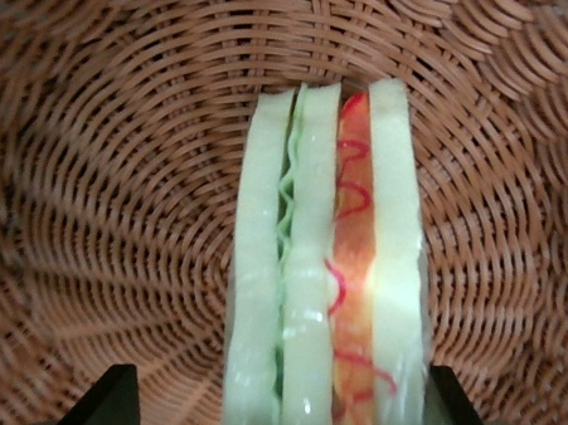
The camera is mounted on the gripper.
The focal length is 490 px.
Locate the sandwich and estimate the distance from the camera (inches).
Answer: <331, 323>, 4.8 in
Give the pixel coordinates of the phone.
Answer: I don't see a phone.
